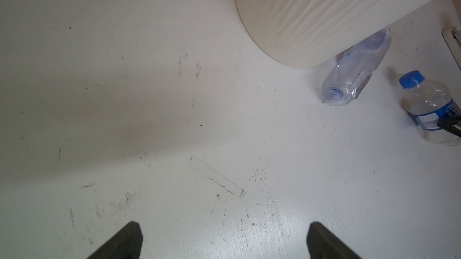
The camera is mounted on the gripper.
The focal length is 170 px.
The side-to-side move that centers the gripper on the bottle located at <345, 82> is 183 millimeters right.
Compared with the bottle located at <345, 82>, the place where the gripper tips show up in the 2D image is lower.
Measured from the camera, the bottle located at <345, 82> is 259 millimeters away.
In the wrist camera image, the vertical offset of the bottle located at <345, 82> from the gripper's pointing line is 37 millimeters up.
